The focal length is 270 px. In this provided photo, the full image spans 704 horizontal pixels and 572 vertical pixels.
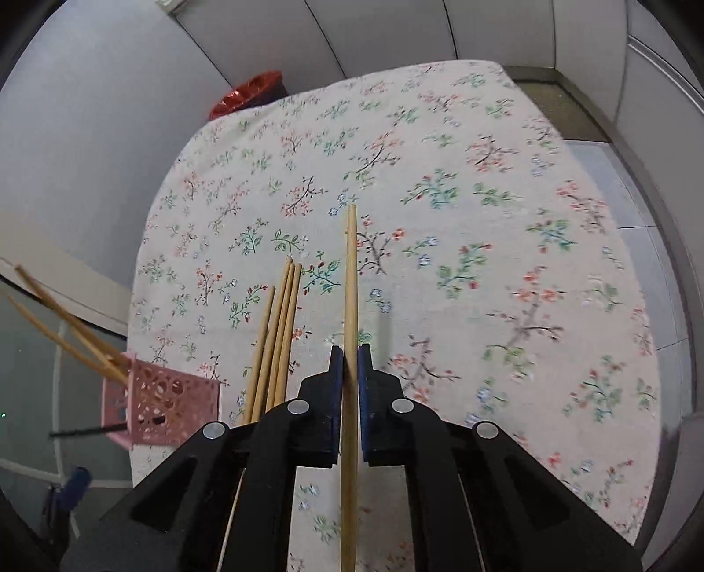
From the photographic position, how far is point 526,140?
0.204 m

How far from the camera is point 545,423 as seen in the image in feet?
0.410

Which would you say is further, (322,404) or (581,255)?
(581,255)

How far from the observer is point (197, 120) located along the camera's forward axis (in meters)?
0.608

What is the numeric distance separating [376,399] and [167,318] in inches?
12.90

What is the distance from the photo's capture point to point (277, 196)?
0.961 feet

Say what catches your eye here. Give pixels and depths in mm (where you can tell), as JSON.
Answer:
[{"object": "floral cloth", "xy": [483, 220], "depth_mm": 196}, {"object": "single bamboo chopstick", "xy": [350, 280]}]

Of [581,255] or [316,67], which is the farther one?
[316,67]

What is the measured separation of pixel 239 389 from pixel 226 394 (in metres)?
0.018

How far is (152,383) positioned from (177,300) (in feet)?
0.552

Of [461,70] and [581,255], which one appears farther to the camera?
[461,70]

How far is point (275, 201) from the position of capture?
0.291m

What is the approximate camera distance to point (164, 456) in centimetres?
21.9

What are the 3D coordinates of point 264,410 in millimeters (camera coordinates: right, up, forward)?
(-72, -102, 200)

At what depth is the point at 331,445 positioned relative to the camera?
0.068 metres

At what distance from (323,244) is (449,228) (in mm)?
111

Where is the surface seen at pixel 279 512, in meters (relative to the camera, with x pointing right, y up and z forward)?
(-0.015, -0.046, 0.040)

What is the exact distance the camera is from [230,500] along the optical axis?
0.164 feet
